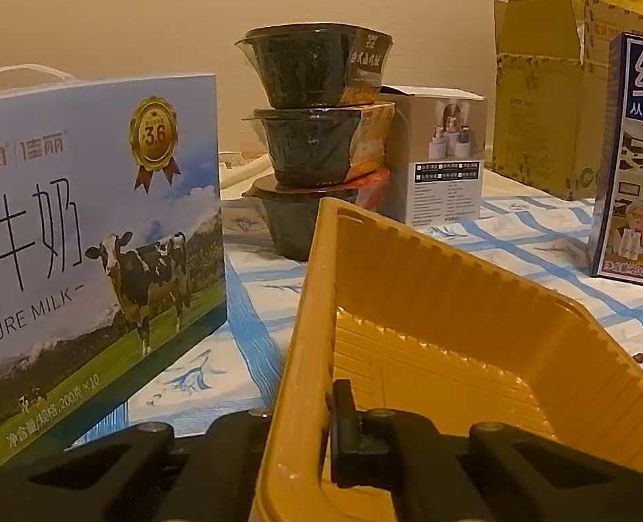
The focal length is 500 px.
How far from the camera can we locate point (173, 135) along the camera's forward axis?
0.318 meters

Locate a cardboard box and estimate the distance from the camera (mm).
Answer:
(547,96), 899 mm

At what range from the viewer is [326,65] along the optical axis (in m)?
0.494

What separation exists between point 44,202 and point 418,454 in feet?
0.740

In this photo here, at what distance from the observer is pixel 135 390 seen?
1.041 ft

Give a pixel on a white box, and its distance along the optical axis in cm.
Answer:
[439,163], 65.3 cm

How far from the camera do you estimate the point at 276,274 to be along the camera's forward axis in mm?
522

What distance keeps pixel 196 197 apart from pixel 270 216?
0.695ft

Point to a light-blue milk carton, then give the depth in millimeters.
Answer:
[21, 257], 220 millimeters

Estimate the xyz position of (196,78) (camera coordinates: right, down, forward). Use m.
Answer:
(-0.088, -0.129, 0.330)

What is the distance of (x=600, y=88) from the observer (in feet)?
2.686

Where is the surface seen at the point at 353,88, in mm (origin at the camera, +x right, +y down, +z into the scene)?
(36, -192, 534)

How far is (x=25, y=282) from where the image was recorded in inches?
8.86

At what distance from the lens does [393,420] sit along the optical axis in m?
0.104

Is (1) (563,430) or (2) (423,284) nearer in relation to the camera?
(1) (563,430)

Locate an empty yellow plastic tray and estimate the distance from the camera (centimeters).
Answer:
(439, 338), 33.2 centimeters

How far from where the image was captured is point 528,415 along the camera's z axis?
291 mm

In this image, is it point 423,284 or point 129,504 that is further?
point 423,284

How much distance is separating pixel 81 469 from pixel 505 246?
24.04 inches

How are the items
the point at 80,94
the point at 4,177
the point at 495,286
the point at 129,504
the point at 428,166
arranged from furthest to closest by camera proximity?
the point at 428,166 → the point at 495,286 → the point at 80,94 → the point at 4,177 → the point at 129,504

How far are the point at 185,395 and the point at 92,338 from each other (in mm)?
79
